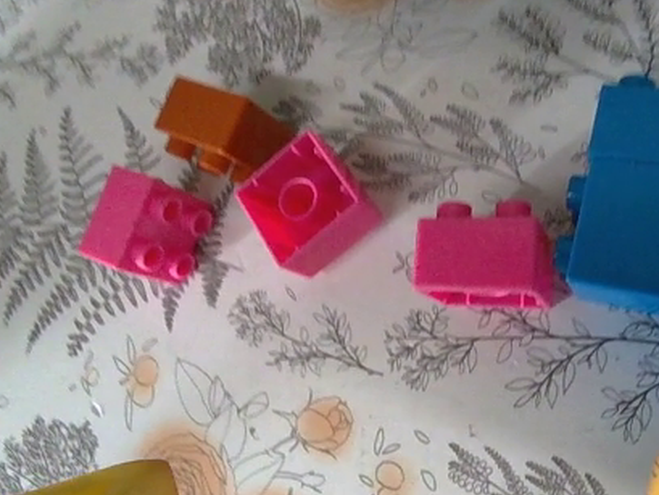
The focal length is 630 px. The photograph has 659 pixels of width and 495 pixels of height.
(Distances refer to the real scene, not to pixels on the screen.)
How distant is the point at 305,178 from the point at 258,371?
66mm

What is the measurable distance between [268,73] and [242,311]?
8.8 centimetres

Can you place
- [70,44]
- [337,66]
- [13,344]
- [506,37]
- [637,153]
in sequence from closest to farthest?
[637,153], [506,37], [337,66], [13,344], [70,44]

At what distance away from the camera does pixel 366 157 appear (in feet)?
0.691

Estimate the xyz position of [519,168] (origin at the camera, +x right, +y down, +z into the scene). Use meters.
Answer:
(0.058, -0.024, 0.186)

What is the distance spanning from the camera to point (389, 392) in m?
0.189

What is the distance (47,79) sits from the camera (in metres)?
0.291

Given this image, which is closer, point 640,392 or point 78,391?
point 640,392

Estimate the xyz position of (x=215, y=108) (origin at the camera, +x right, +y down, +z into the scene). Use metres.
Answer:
(-0.035, -0.043, 0.203)

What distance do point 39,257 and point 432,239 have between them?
17.8cm

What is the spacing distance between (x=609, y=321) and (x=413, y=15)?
0.122 metres

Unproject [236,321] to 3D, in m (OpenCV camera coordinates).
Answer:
(-0.031, 0.025, 0.219)

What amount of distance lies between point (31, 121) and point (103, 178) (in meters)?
0.055

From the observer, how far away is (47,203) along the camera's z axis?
27.3 centimetres

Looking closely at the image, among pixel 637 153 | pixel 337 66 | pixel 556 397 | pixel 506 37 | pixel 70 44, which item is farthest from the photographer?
pixel 70 44

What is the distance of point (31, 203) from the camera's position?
277mm

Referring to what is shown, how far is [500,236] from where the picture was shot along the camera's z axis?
0.501ft

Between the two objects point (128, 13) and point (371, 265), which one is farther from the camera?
point (128, 13)

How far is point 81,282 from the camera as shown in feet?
0.835

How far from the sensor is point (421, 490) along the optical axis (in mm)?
178

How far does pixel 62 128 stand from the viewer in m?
0.280

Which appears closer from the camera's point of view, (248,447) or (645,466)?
(645,466)

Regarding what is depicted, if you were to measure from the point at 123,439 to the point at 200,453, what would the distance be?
0.109ft
